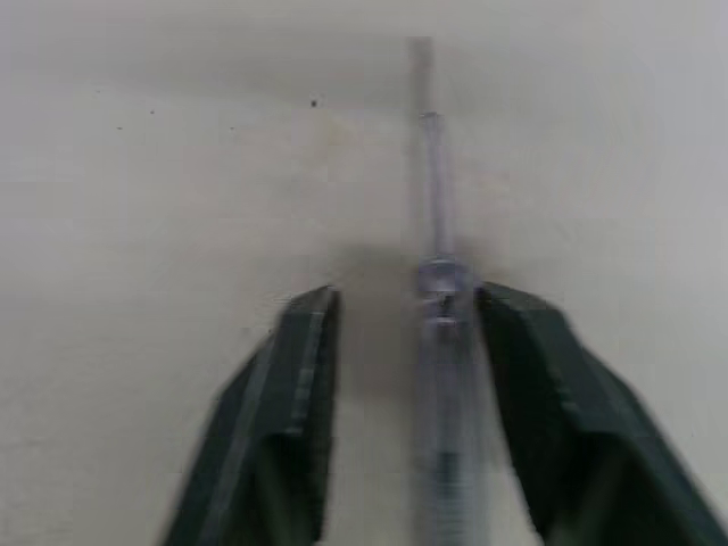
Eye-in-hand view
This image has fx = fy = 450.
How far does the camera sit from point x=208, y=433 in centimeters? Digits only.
6
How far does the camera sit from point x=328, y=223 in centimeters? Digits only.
12
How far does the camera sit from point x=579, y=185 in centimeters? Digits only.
12
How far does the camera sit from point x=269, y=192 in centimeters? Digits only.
12
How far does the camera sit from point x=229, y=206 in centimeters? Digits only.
12
